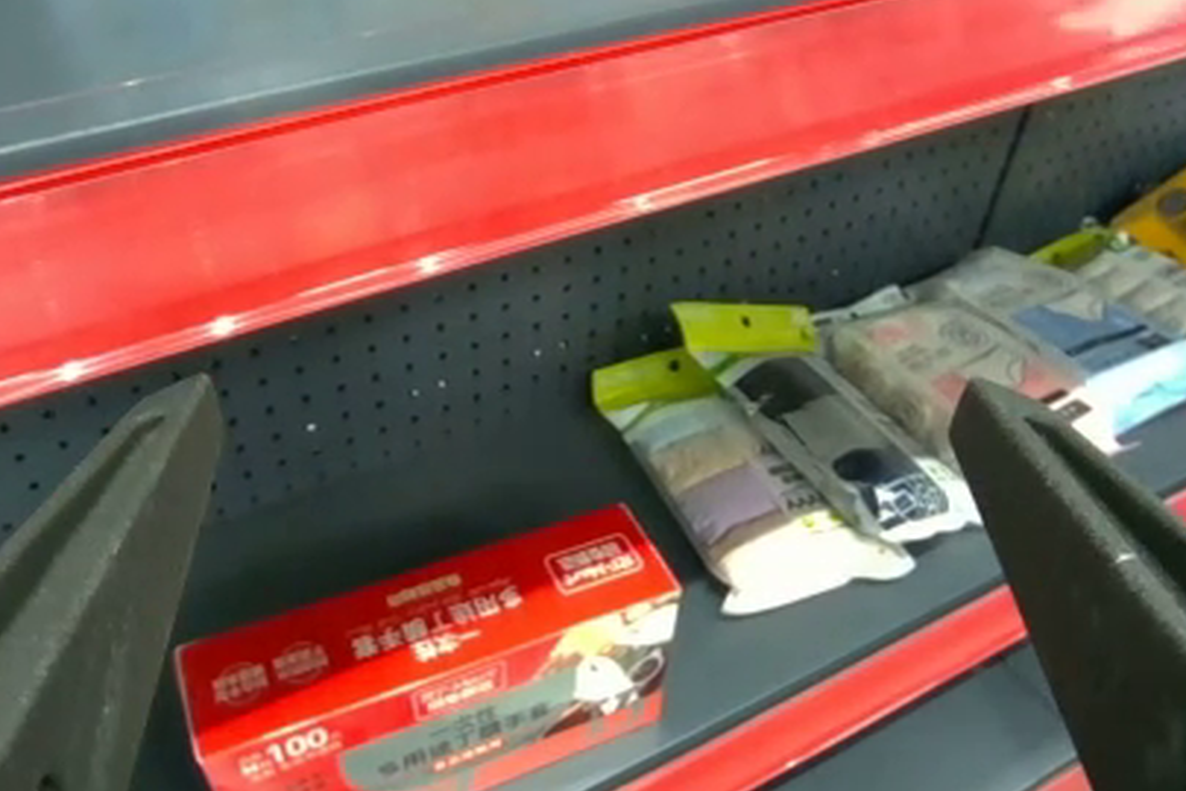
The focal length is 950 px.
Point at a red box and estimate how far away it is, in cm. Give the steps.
Pixel: (408, 692)
Edges: (203, 767), (675, 609)
Size in the image = √((675 − 203)² + (767 − 609)²) = 498 px
Real size ≈ 23.6 cm
Depth = focal length × real size ÷ size in the image = 950 × 23.6 ÷ 498 = 45.0 cm
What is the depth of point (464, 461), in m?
0.723
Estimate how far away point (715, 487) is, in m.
0.656
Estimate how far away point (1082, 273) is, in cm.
82.3
